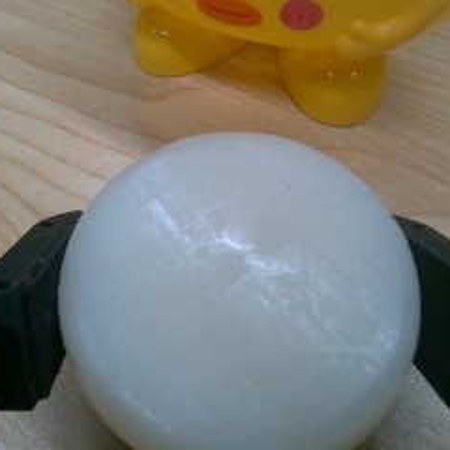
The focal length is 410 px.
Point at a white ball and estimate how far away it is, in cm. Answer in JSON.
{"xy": [239, 291], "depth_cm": 6.3}
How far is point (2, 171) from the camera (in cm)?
12.7
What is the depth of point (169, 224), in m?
0.069
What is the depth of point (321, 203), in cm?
7.1
